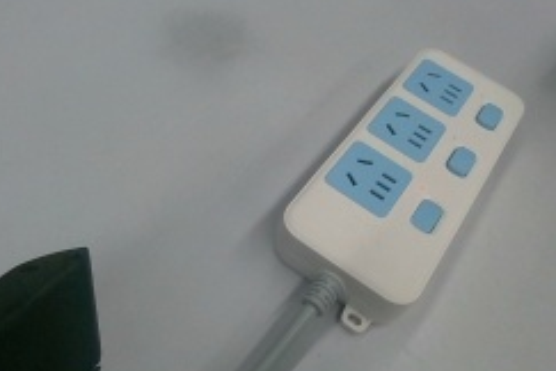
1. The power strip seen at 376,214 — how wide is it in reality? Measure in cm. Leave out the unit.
7.1
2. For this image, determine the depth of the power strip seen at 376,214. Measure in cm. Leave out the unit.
23.2
